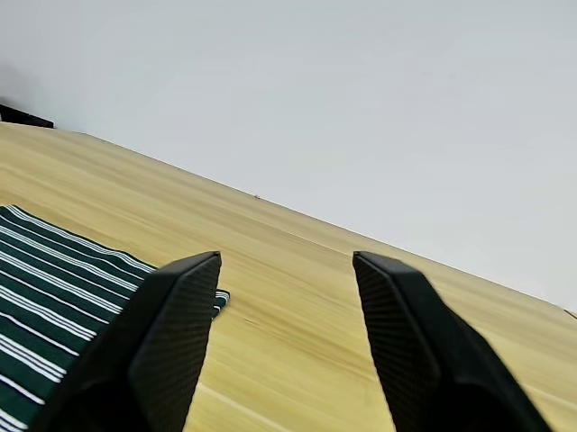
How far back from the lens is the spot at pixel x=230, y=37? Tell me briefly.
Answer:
About 0.558 metres.
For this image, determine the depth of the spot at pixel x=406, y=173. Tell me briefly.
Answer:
The camera is 0.550 metres from the spot at pixel x=406, y=173.
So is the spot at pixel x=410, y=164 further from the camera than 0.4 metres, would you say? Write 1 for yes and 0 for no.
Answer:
1
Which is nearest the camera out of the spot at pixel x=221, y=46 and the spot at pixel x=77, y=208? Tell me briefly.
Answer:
Pretty sure it's the spot at pixel x=77, y=208.
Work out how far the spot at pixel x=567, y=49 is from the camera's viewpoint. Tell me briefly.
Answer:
The spot at pixel x=567, y=49 sits about 0.434 metres away.
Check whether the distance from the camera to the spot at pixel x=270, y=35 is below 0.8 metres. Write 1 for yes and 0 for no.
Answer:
1
